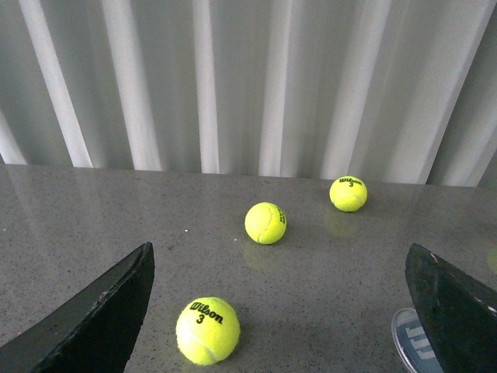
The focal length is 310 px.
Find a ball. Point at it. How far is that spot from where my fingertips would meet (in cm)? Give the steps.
Where the fingertips would meet: pixel (275, 256), depth ≈ 10.2 cm
Ball: pixel (207, 326), depth ≈ 31.1 cm
Forward = object depth − fingertip depth = 31.1 − 10.2 = 20.9 cm
Right of the fingertips ≈ -5.0 cm
Down from the fingertips ≈ 11.5 cm
Distance = √(forward² + right² + down²) = √(20.9² + (-5.0)² + 11.5²) = 24.4 cm
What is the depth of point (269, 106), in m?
0.63
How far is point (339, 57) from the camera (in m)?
0.58
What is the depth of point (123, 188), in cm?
64.1
